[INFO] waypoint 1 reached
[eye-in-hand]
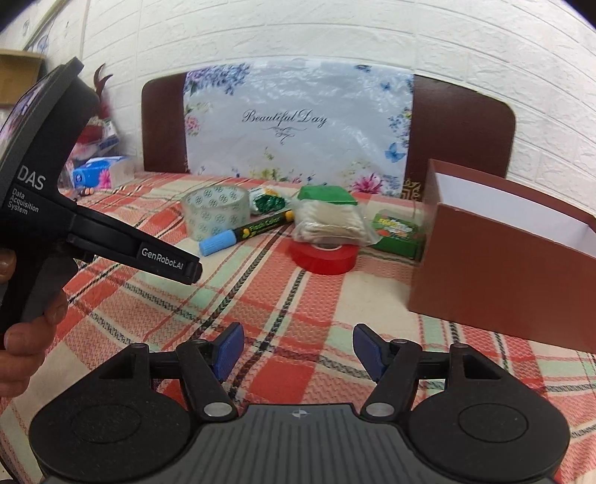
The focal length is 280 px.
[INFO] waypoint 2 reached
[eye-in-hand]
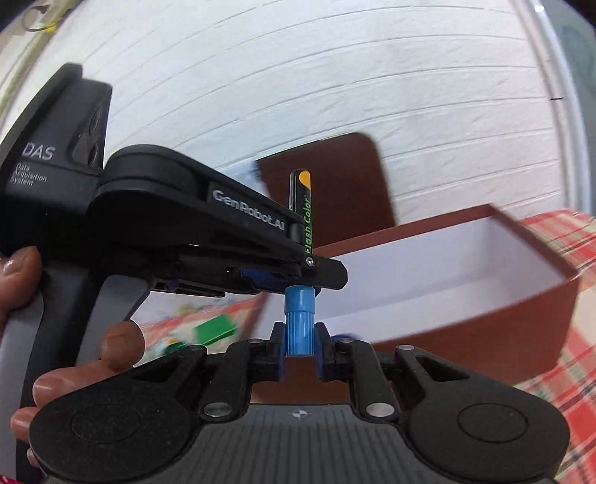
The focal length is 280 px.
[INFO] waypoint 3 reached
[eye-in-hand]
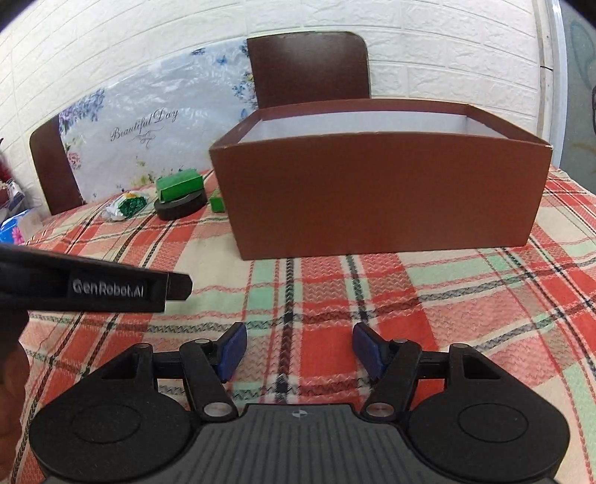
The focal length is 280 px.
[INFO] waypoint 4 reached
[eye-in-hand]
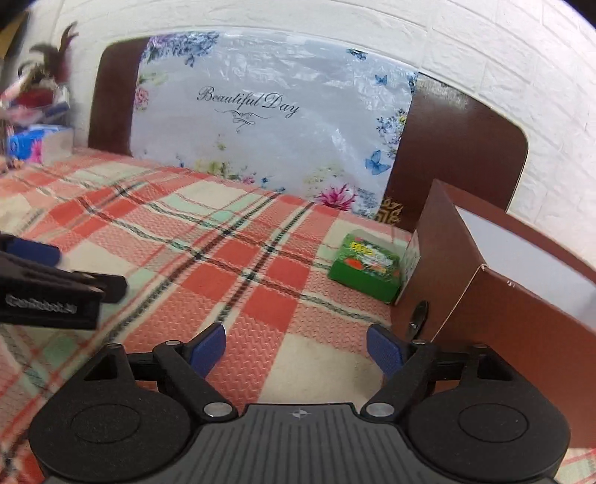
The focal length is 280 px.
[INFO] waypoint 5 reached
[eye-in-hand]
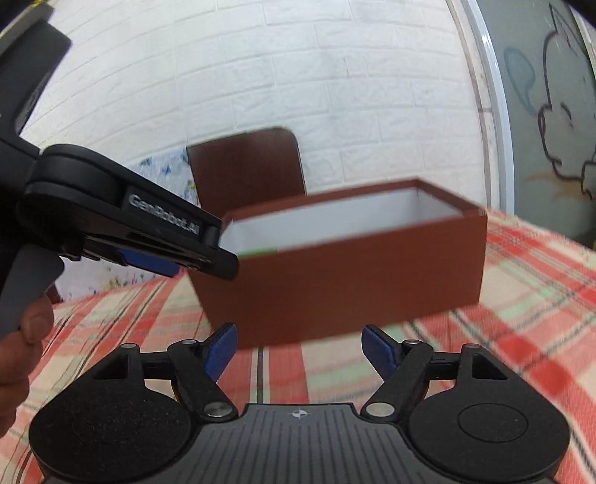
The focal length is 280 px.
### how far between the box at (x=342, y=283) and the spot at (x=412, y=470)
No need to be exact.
183 millimeters

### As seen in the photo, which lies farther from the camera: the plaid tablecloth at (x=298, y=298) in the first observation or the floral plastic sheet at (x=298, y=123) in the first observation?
the floral plastic sheet

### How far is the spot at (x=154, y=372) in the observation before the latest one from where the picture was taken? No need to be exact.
77 millimeters

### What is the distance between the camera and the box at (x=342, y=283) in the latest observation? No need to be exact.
218 millimeters

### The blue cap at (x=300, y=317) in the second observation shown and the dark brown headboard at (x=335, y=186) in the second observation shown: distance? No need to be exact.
376 millimeters

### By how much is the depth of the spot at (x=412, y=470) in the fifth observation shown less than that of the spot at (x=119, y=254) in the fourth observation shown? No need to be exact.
149 millimeters

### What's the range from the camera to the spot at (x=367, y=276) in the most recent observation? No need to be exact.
216 millimeters

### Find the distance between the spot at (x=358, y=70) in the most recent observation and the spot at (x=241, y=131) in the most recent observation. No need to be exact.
283 millimeters

